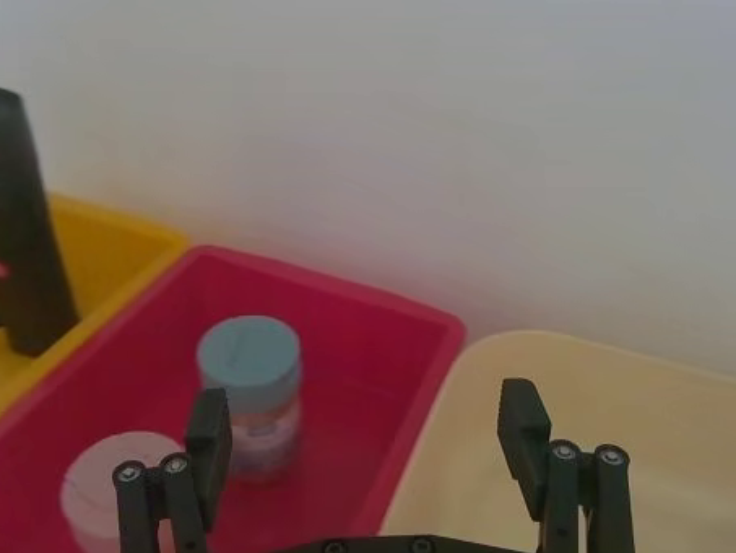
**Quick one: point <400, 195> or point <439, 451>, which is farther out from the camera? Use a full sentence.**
Out of point <439, 451> and point <400, 195>, the one further from the camera is point <400, 195>.

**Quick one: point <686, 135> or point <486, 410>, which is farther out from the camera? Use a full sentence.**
Out of point <486, 410> and point <686, 135>, the one further from the camera is point <486, 410>.

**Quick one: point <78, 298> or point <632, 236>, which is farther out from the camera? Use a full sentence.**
Out of point <632, 236> and point <78, 298>, the one further from the camera is point <78, 298>.

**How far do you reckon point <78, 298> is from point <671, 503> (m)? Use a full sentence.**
The Euclidean distance from point <78, 298> to point <671, 503> measures 0.40 metres.

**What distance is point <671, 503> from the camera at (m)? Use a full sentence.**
The scene depth at point <671, 503> is 0.35 metres.

